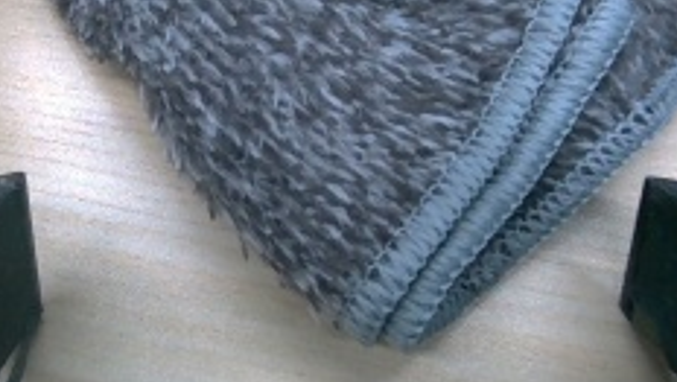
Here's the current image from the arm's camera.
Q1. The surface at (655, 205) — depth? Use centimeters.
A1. 8.3 centimeters.

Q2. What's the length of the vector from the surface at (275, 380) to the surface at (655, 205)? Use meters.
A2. 0.056 meters.

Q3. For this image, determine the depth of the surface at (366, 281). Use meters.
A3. 0.083 meters.

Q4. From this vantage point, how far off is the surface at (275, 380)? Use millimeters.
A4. 94 millimeters.

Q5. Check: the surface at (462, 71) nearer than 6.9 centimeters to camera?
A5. No.

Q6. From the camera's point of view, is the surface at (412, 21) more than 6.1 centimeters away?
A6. Yes.

